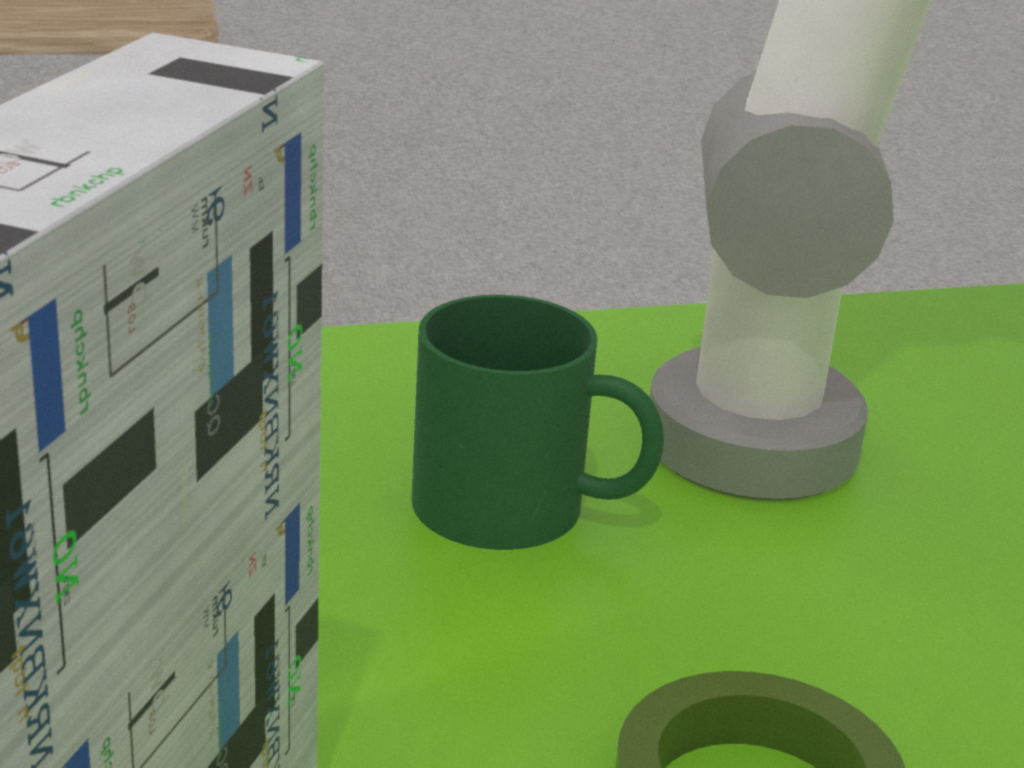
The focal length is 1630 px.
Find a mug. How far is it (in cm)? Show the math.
Pixel: (513, 423)
Endpoints: (415, 418), (662, 429)
Size in pixels = √((662 - 415)² + (429 - 418)²) = 247 px
Real size ≈ 11.1 cm
Depth = focal length · real size / size in pixels = 1630 · 11.1 / 247 = 73.3 cm
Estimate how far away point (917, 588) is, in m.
0.74
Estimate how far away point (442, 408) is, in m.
0.72
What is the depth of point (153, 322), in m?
0.40
